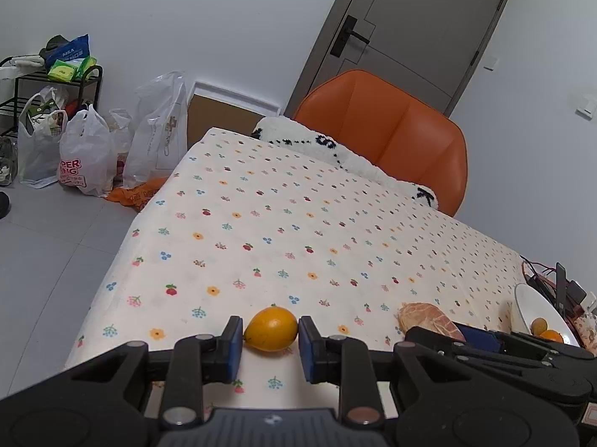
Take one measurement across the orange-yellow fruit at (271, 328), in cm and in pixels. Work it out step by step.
Real span ~ 2.5 cm
Edges: (264, 352), (279, 307)
Span in the image = sqrt((279 - 264)**2 + (352 - 307)**2) = 47 px
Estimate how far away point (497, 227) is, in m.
1.13
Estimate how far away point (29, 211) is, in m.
1.06
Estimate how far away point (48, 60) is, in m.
1.04
